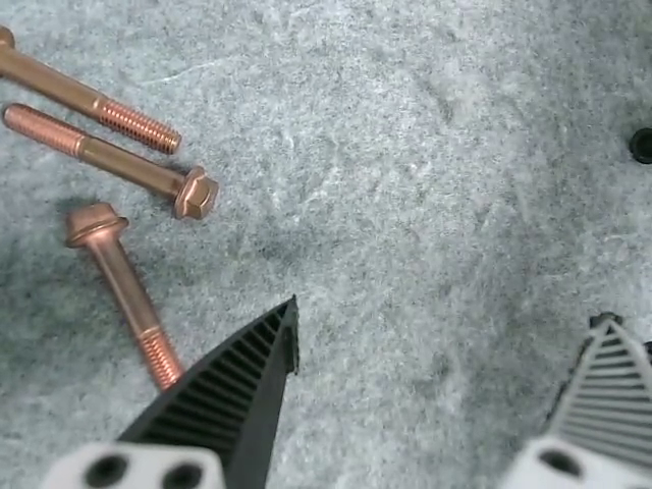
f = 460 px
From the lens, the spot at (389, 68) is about 20.7 cm away.
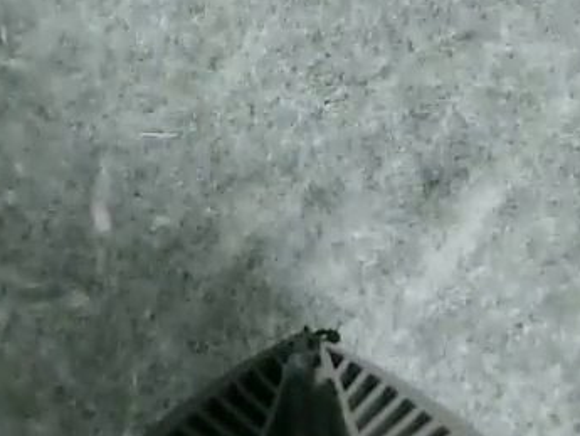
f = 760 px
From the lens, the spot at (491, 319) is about 13.1 cm away.
